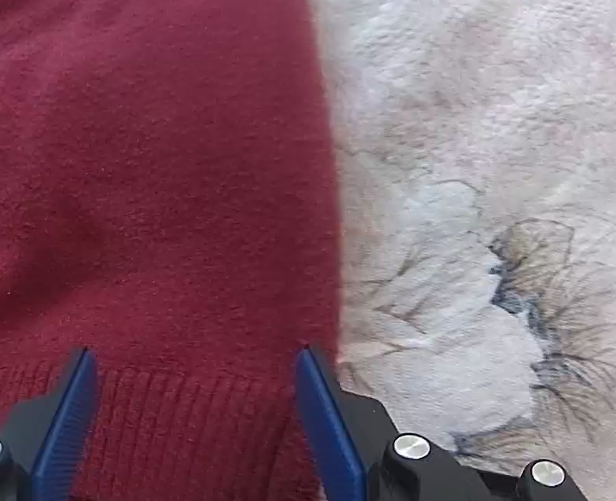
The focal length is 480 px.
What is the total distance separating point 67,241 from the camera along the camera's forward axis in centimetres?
18.8

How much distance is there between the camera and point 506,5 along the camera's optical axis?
0.624 feet

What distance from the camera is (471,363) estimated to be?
146 mm

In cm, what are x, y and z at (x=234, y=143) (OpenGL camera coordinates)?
(-2.8, 4.1, -18.2)

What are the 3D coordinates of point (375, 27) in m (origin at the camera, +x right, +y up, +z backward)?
(0.034, 0.096, -0.195)

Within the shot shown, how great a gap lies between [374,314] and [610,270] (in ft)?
0.285

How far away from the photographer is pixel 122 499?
139 mm

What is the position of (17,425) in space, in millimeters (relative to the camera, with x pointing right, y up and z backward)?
(-54, -35, -76)

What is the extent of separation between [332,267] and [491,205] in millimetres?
62

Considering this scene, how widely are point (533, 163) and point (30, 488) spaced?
179 millimetres

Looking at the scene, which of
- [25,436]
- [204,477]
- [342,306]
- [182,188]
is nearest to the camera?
[25,436]

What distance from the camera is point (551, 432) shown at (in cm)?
13.1

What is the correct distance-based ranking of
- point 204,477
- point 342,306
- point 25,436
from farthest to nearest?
point 342,306, point 204,477, point 25,436

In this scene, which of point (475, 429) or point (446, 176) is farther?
point (446, 176)

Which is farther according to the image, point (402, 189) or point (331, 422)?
point (402, 189)

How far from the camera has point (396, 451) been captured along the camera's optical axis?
80 millimetres

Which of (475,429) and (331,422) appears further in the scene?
(475,429)

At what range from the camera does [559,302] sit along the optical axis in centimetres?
14.5

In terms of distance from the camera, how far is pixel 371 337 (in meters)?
0.158

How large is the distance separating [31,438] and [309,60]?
0.163m

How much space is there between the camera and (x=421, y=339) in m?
0.154

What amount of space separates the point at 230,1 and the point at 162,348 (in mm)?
165

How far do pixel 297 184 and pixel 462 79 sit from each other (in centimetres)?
8.4
